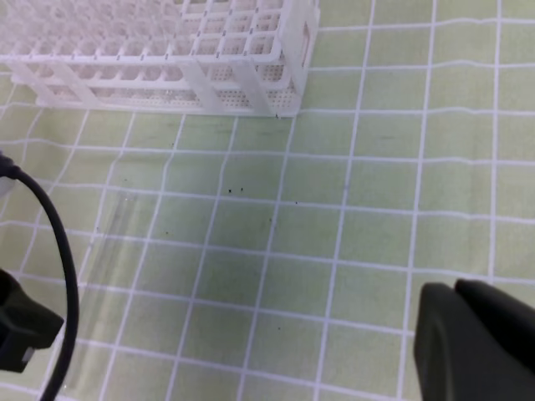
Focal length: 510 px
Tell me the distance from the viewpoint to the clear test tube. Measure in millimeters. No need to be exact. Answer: Roughly 380 millimeters.
